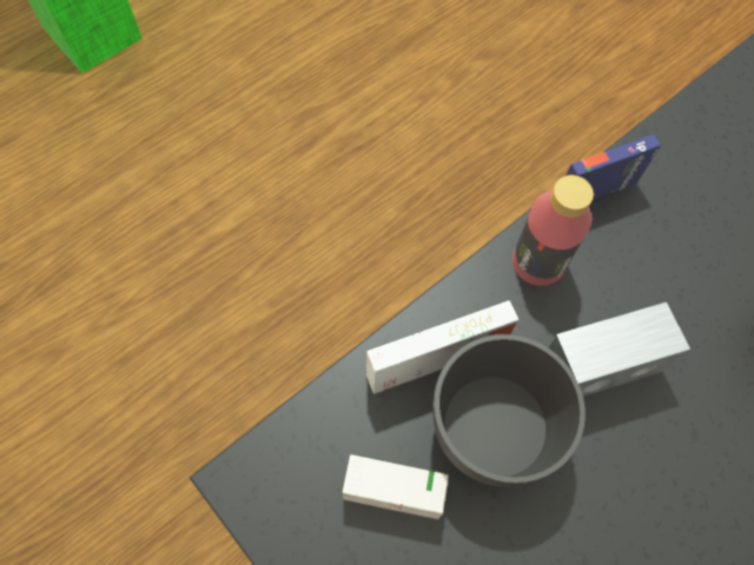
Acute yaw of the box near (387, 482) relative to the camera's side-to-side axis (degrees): 11°
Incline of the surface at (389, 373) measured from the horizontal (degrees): 90°
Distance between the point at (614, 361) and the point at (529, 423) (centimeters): 9 cm
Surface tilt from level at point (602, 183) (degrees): 90°
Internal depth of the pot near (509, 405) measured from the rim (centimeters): 6 cm
